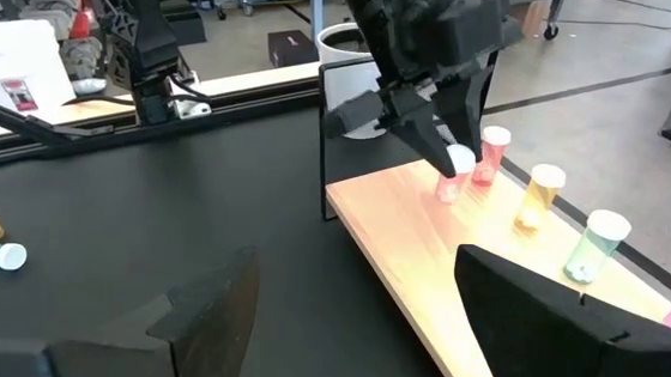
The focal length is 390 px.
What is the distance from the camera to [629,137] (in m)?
2.245

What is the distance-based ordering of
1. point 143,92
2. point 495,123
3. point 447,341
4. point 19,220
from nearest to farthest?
point 447,341 → point 19,220 → point 143,92 → point 495,123

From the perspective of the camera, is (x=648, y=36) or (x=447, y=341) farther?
(x=648, y=36)

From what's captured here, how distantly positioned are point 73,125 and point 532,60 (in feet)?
10.901

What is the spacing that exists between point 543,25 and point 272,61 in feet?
7.783

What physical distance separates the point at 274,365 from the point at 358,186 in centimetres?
20.3

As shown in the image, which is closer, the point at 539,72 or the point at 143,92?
the point at 143,92

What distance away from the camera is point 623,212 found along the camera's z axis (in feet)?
5.719

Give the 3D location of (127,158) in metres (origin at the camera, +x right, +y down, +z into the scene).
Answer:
(-0.302, -0.043, 0.546)

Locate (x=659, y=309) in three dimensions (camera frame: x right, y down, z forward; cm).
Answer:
(25.6, 9.6, 31.2)

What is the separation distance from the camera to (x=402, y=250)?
0.359 m

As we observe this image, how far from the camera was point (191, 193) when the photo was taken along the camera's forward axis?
486mm

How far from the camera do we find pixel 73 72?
2326 millimetres

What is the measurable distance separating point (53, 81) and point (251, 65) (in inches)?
54.52

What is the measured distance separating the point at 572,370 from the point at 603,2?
18.215ft

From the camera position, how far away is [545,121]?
2.385m

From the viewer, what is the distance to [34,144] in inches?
21.20

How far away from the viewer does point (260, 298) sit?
0.367m

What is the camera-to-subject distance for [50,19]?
7.070ft

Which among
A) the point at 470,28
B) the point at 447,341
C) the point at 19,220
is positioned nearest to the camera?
the point at 470,28

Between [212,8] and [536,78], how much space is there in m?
3.154

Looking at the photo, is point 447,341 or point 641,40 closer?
point 447,341

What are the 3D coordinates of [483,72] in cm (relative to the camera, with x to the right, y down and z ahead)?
(12.3, -9.7, 32.7)
